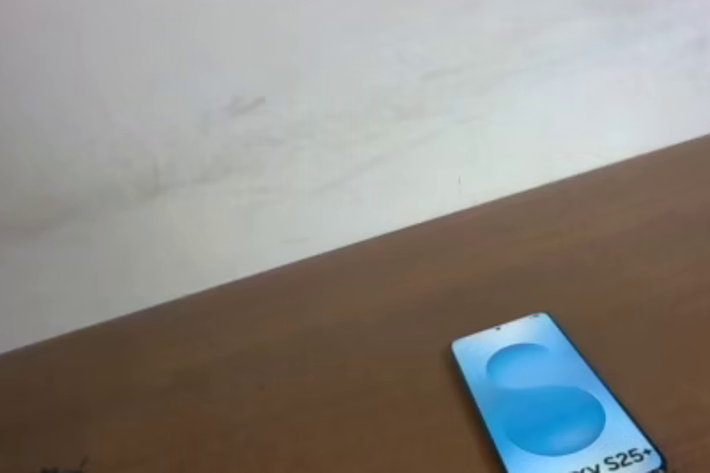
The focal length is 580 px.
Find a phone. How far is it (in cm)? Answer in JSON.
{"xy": [578, 452], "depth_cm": 30.0}
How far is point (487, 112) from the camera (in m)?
0.585
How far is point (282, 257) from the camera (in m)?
0.635
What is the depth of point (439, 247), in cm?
56.6
